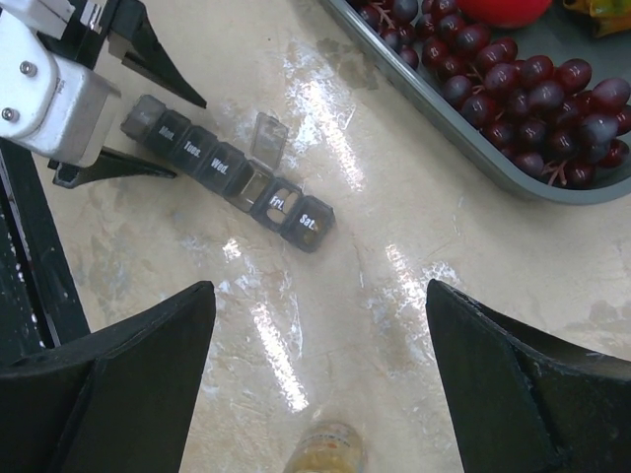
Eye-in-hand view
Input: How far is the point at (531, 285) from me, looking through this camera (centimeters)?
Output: Depth: 28.7 cm.
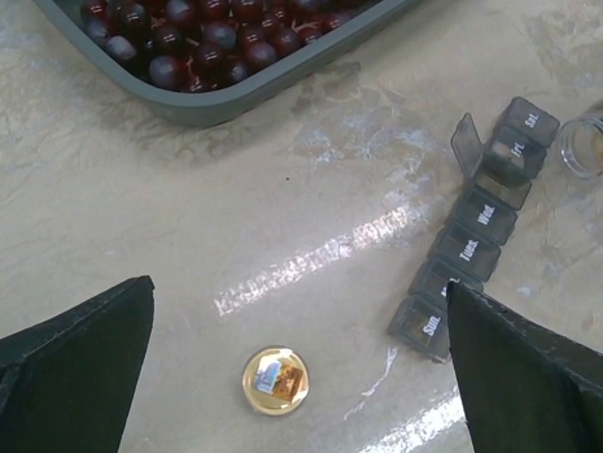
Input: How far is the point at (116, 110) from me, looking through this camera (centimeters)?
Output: Depth: 34.0 cm.
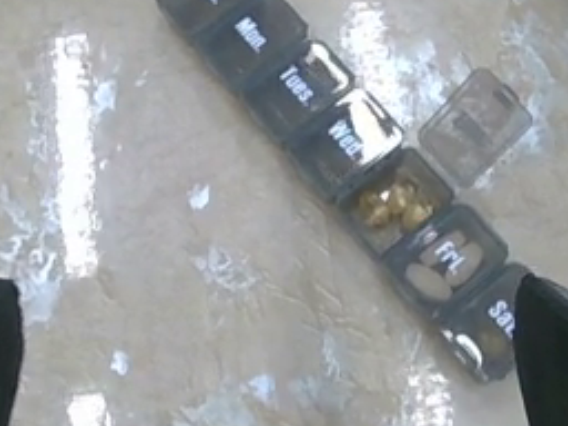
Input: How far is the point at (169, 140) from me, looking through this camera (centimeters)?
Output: Depth: 35.1 cm.
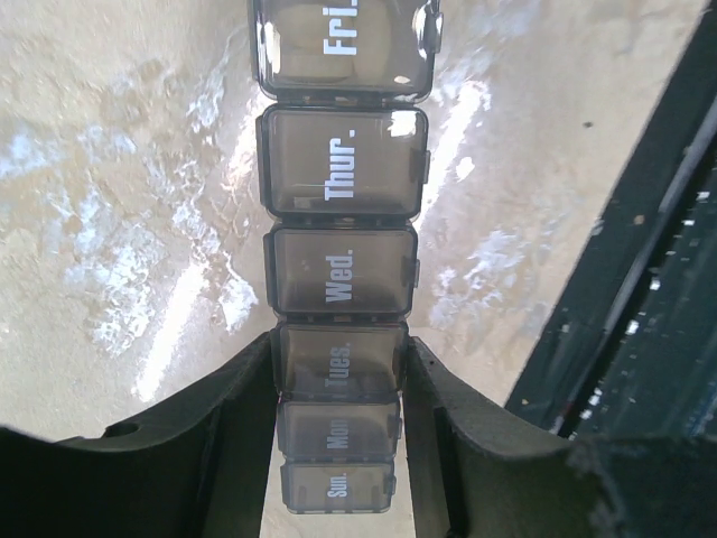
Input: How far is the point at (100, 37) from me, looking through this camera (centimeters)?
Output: Depth: 16.7 cm.
